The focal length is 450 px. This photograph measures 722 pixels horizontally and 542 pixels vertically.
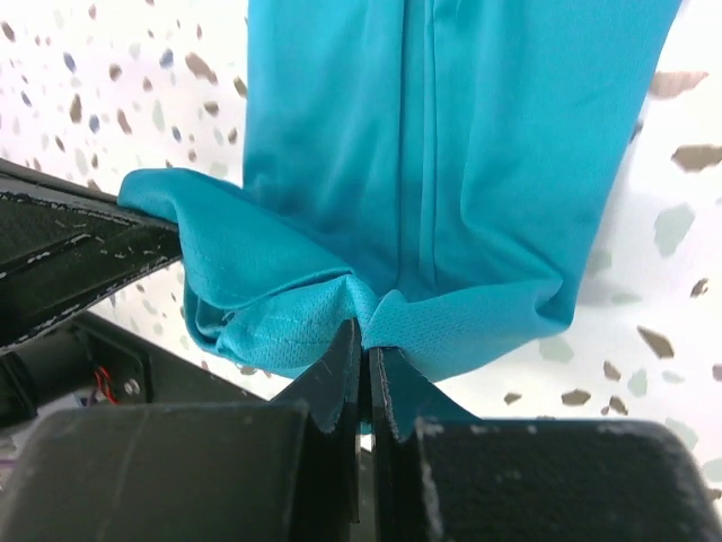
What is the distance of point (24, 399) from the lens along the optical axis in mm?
379

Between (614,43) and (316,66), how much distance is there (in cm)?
14.2

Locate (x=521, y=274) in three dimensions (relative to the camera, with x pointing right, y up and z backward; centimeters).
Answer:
(6.9, 0.1, -20.1)

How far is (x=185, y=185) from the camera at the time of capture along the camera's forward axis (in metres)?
0.17

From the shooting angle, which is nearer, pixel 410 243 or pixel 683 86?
pixel 683 86

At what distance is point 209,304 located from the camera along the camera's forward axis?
0.508ft

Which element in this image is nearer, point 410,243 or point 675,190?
point 675,190

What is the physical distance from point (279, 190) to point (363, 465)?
0.20 meters

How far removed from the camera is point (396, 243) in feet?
0.76

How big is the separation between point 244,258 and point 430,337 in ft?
0.24

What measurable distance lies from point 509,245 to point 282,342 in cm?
11.5

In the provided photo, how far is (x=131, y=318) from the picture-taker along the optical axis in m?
0.41

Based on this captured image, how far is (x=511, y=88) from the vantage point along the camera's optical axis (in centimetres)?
18.9

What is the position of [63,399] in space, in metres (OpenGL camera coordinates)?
(-0.317, -0.125, -0.453)

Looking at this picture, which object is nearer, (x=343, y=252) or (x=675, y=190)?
(x=675, y=190)

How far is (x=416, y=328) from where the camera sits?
12.6 centimetres

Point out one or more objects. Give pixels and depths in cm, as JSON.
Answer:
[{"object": "teal hem", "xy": [367, 316], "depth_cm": 12.9}]

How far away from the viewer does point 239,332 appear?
0.478 feet
